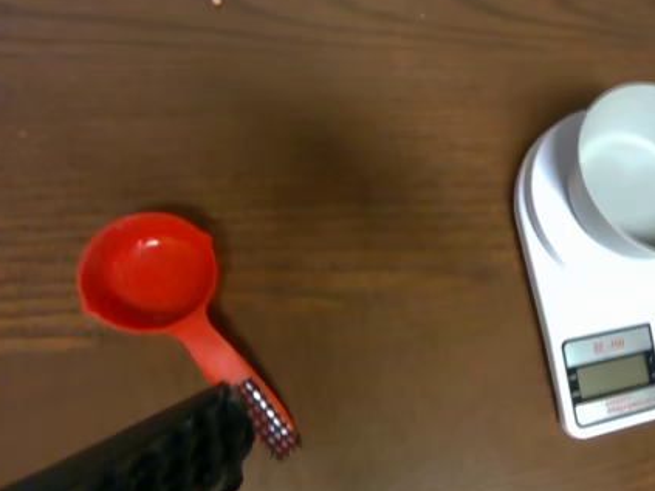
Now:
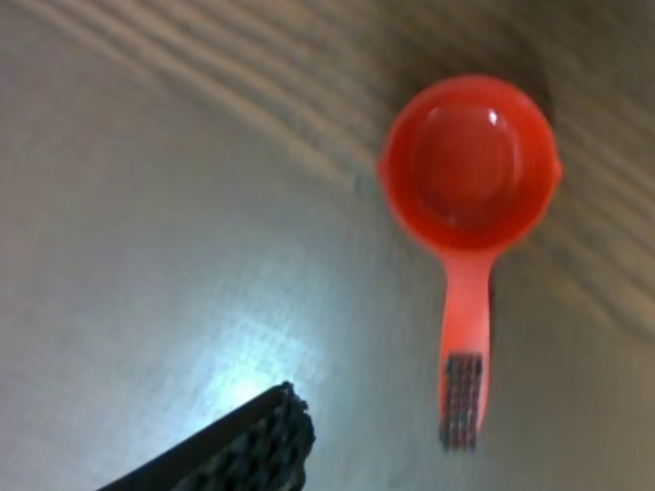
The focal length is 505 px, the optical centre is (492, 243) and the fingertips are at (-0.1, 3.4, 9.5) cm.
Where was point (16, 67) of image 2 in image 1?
out of view
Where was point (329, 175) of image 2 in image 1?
[76, 345]
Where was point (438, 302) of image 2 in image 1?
[186, 358]
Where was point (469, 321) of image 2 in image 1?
[218, 360]
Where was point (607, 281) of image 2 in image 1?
[315, 281]
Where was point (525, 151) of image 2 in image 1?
[188, 246]
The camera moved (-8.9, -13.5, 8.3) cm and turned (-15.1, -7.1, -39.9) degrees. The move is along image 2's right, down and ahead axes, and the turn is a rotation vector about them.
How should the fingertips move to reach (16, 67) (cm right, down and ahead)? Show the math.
In image 1: out of view, so can't triangulate
Estimated depth ~ 17.9 cm
Right of the camera ~ -17.1 cm
Down from the camera ~ -6.3 cm
Offset = (right, down, depth) - fingertips = (-17.1, -6.3, 17.9) - (-0.1, 3.4, 9.5) = (-17.0, -9.7, 8.4) cm
Between the fingers? no
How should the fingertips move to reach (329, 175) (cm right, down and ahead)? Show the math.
In image 1: (76, 345)
Lens distortion: small
Corrected for the turn = (76, 345) rotated by (15.1, 7.1, 39.9) degrees = (223, -41)
Disparity in y = -41 - 175 = -216 px
Pixels from centre = -41 - 243 = -284 px
Depth = (focal length * move down - pixels from centre * move ahead) / disparity = (505 * (-13.5) - (-284) * 8.3) / (-216) = (-6817.5 - (-2357.2)) / (-216) = -4460.3 / (-216) = 20.6 cm
Right of the camera = (x - centre x) * depth / focal length = (329 - 492) * 20.6 / 505 = -6.6 cm
Down from the camera = (y - centre y) * depth / focal length = (175 - 243) * 20.6 / 505 = -2.8 cm
Offset = (right, down, depth) - fingertips = (-6.6, -2.8, 20.6) - (-0.1, 3.4, 9.5) = (-6.5, -6.2, 11.1) cm
Between the fingers? no
